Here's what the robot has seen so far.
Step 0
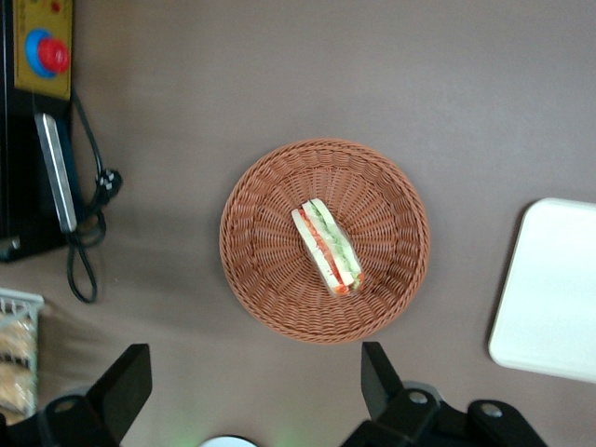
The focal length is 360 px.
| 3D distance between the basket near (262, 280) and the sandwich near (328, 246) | 14.5 centimeters |
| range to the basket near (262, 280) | 56.0 centimeters |
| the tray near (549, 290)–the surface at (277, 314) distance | 41.2 centimeters |
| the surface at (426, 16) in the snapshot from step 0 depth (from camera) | 49.1 centimeters |
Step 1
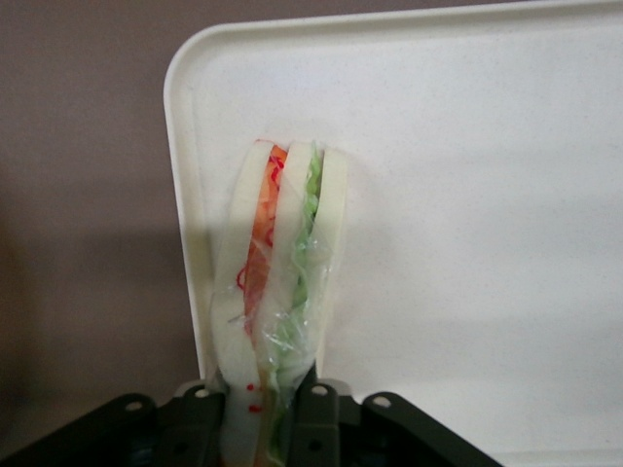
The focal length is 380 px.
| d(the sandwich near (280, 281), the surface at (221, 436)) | 5.2 centimeters |
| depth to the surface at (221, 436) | 11.6 centimeters |
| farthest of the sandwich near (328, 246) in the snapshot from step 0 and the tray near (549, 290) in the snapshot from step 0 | The tray |
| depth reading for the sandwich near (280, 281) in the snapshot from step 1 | 13.1 centimeters |
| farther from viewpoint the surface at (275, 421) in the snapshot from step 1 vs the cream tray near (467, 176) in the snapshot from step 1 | The cream tray near (467, 176) in the snapshot from step 1 |
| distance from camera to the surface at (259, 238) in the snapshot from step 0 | 55.5 centimeters |
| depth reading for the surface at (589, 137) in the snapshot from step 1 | 19.4 centimeters |
